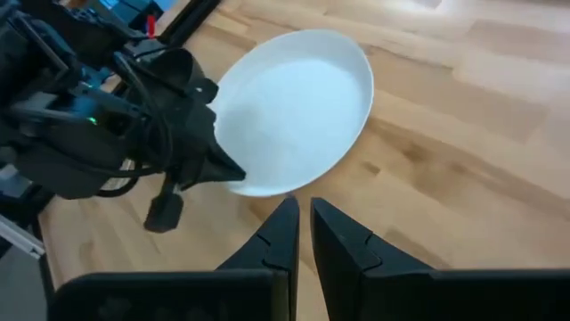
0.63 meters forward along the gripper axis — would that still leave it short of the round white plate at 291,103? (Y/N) N
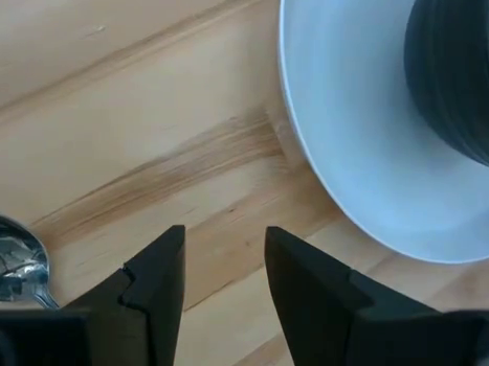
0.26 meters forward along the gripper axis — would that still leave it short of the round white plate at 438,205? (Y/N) N
